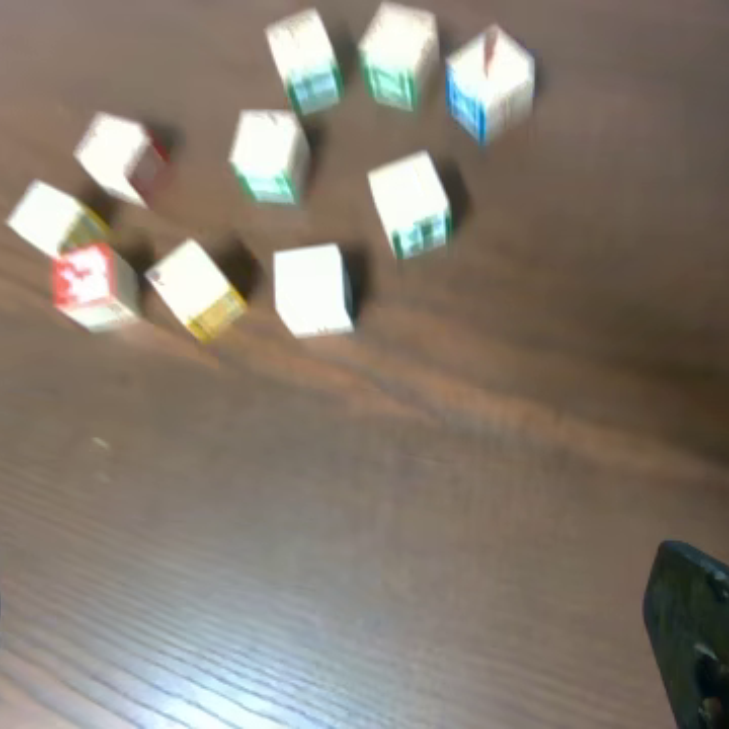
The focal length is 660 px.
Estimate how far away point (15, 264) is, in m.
0.374
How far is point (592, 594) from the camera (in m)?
0.263
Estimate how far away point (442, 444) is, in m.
0.292
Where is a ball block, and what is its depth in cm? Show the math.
Location: (312, 290)
Endpoints: (308, 248), (317, 334)
Size in pixels = √((317 - 308)² + (334 - 248)²) = 86 px
True size ≈ 4.1 cm
Depth = focal length × true size / size in pixels = 660 × 4.1 / 86 = 31.5 cm
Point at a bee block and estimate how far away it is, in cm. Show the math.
Location: (408, 193)
Endpoints: (396, 163), (429, 248)
Size in pixels = √((429 - 396)² + (248 - 163)²) = 91 px
True size ≈ 4.3 cm
Depth = focal length × true size / size in pixels = 660 × 4.3 / 91 = 31.2 cm
